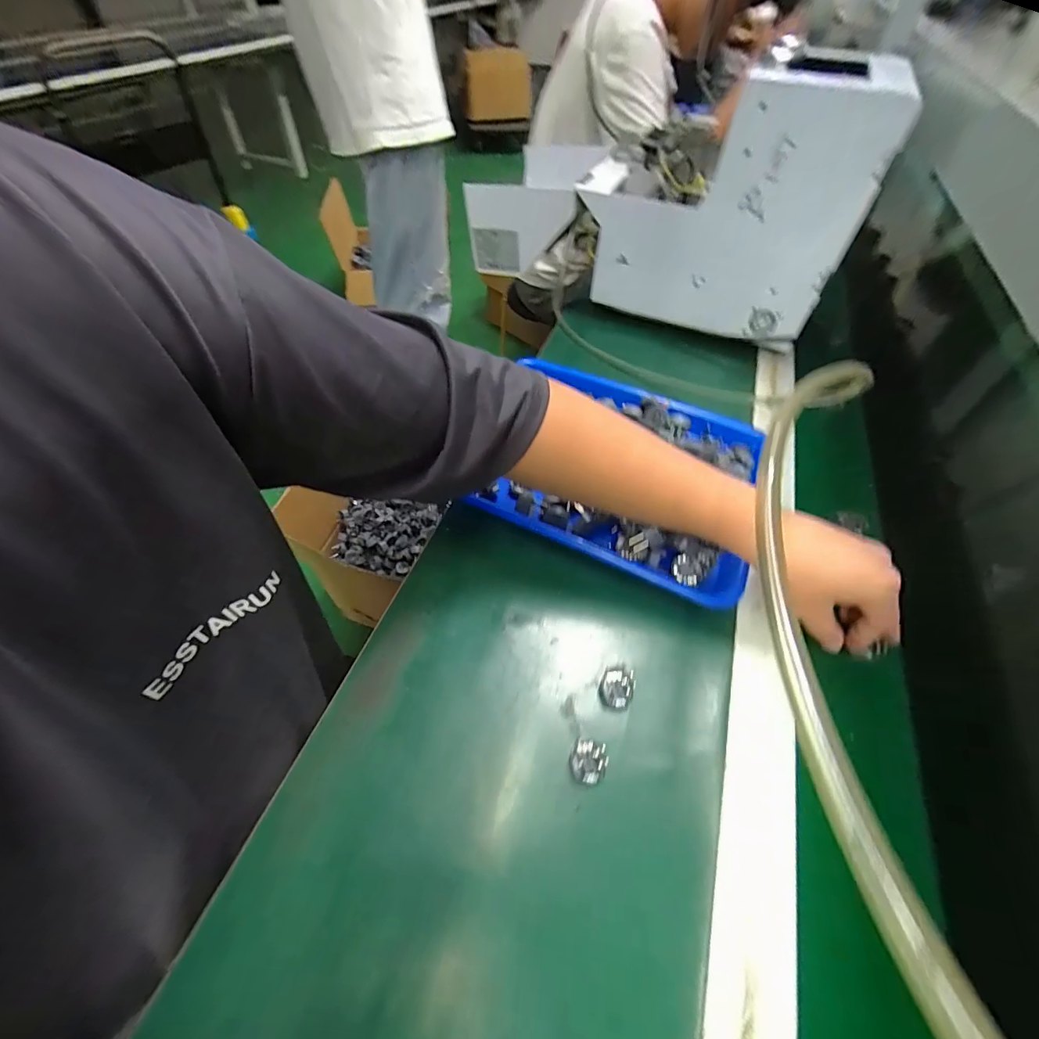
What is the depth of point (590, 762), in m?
0.319
